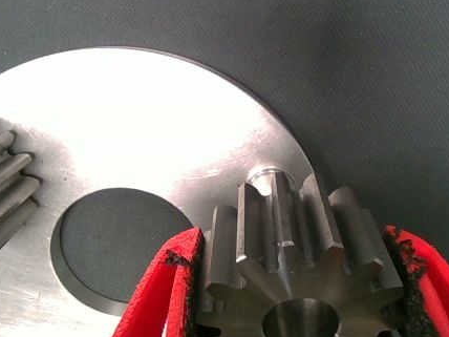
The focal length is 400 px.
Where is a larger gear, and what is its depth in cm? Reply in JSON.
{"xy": [302, 282], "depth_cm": 7.4}
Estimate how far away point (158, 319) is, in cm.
7.3
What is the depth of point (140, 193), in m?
0.14
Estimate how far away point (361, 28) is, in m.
0.13
